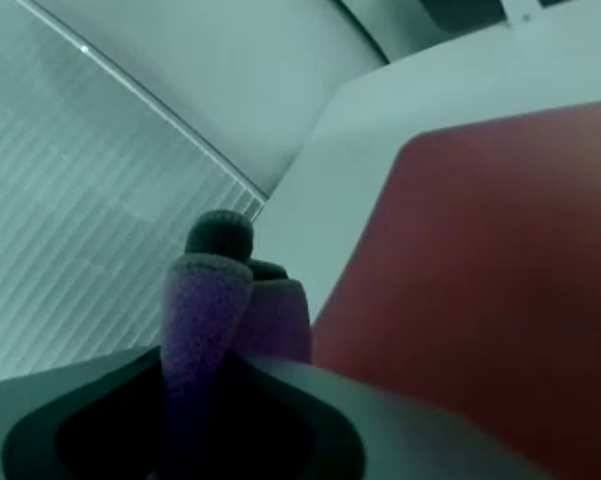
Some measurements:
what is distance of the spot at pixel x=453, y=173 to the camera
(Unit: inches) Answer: 9.5 inches
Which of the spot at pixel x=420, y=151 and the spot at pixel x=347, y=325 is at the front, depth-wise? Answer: The spot at pixel x=347, y=325
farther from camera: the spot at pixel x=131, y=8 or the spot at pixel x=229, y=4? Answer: The spot at pixel x=229, y=4
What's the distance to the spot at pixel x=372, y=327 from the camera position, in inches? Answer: 8.4 inches
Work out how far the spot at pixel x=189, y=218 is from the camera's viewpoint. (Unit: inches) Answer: 16.5 inches
